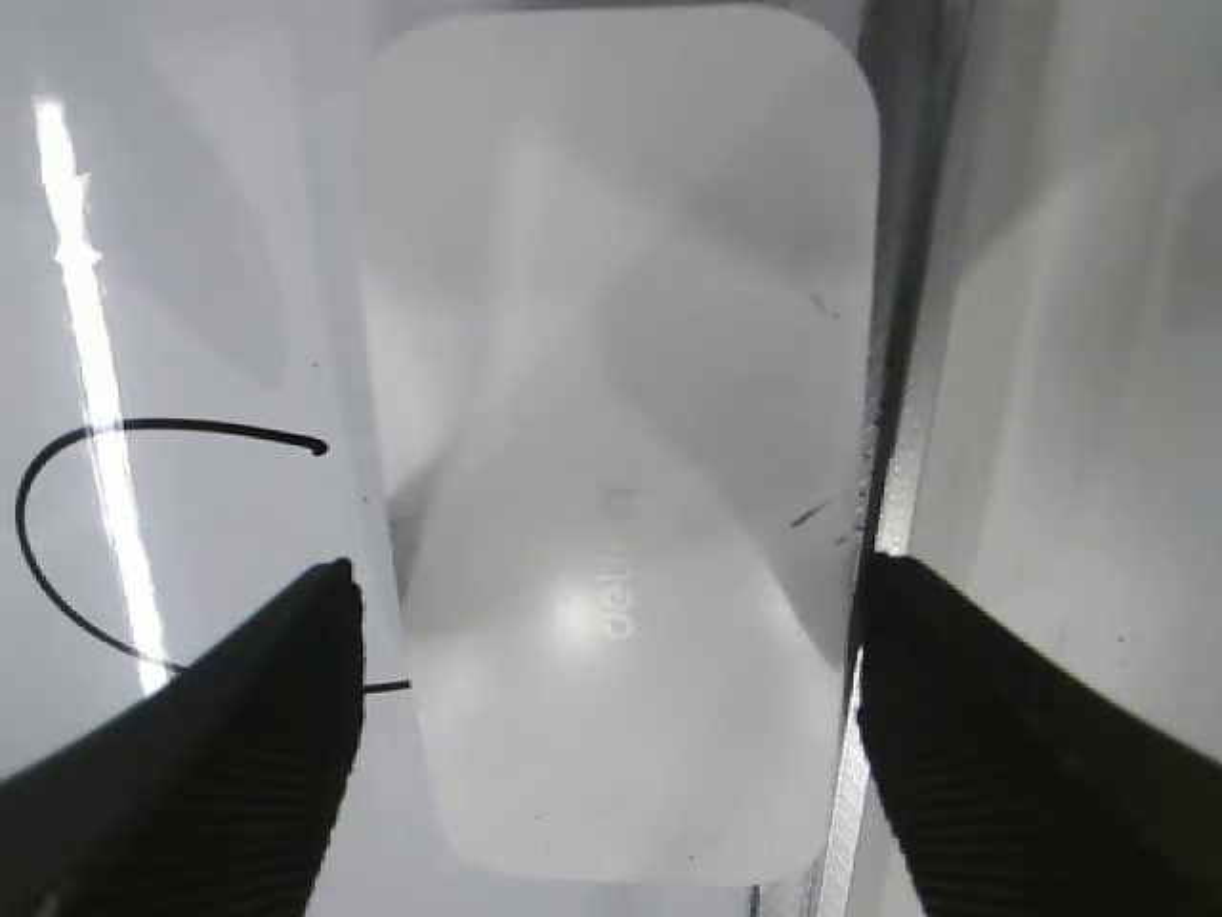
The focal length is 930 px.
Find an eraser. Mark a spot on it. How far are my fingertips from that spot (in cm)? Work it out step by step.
Where the fingertips would meet: pixel (606, 619), depth ≈ 12.1 cm
Eraser: pixel (621, 423), depth ≈ 11.3 cm
Ahead = object depth - fingertip depth = 11.3 - 12.1 = -0.8 cm
Right of the fingertips ≈ 0.2 cm
Down from the fingertips ≈ -2.5 cm
Total distance = sqrt(ahead^2 + right^2 + down^2) = sqrt((-0.8)^2 + 0.2^2 + (-2.5)^2) = 2.6 cm
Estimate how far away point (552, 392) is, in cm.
11.3
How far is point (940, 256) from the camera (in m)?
0.138
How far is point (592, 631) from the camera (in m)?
0.125
